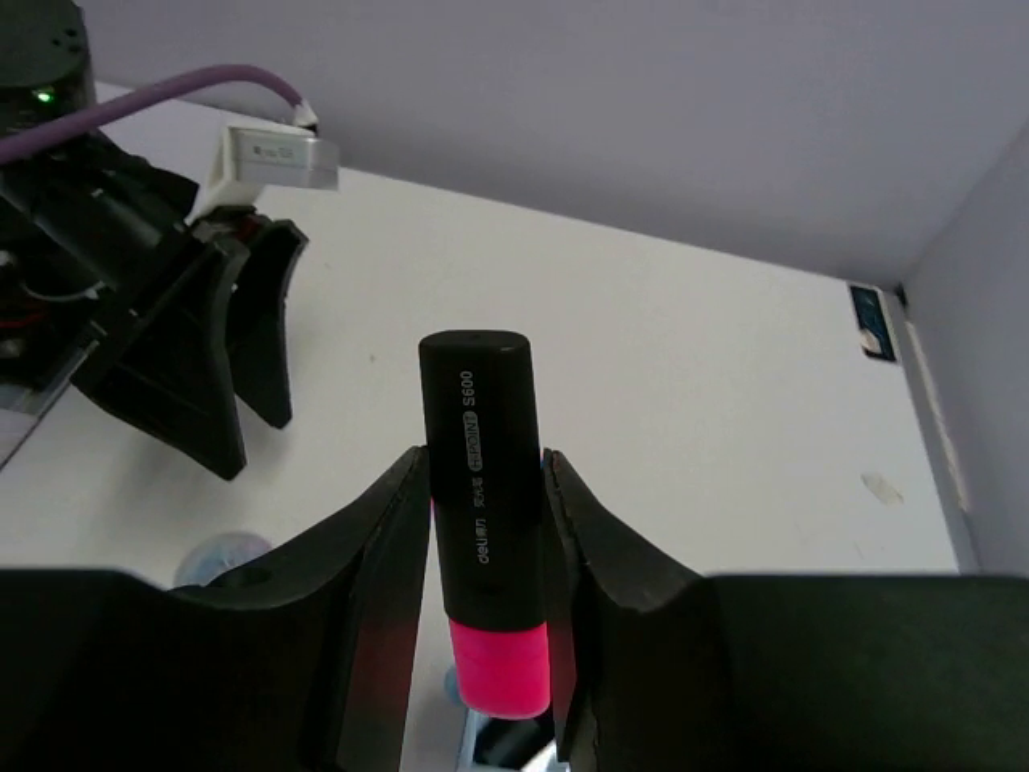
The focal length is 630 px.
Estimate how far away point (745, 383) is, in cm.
57.3
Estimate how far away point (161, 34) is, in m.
0.66
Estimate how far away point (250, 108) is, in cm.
70.5
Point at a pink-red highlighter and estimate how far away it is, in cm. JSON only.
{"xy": [476, 370], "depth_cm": 12.9}
